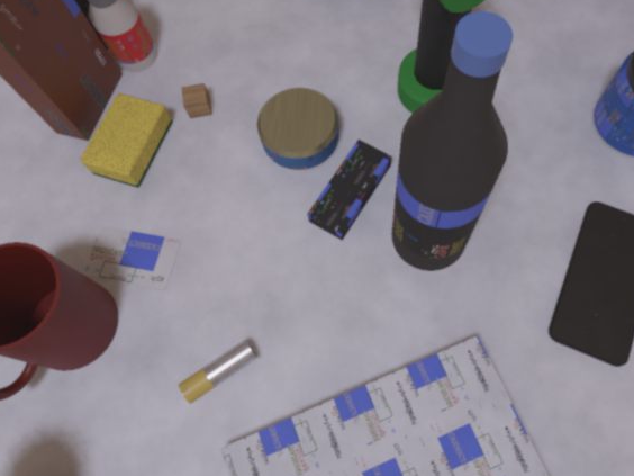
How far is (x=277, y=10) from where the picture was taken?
68.8 cm

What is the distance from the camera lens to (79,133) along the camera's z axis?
2.065ft

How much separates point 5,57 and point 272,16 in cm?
29.8

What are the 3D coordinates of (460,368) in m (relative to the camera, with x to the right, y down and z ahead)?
(0.127, 0.115, 0.505)

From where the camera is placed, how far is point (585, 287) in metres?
0.533

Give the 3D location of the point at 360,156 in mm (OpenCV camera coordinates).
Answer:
(45, -83, 585)

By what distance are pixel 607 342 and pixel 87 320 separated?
1.518 ft

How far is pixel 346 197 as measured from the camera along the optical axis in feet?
1.872

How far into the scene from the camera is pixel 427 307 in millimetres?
548

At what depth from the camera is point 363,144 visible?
0.589 m

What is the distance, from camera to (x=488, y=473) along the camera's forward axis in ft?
1.558

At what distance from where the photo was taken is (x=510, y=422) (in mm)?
486
